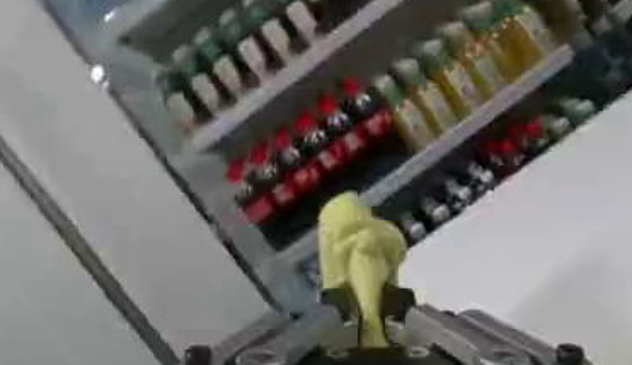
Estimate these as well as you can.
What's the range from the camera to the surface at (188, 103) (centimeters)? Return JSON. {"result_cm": 138.5}
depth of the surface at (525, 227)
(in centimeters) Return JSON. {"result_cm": 51.5}
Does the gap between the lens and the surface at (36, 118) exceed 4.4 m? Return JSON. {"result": false}
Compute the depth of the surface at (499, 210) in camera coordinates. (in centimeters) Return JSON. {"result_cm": 58.6}
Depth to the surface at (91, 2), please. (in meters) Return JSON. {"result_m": 1.387}
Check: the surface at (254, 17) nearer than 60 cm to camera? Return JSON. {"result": false}
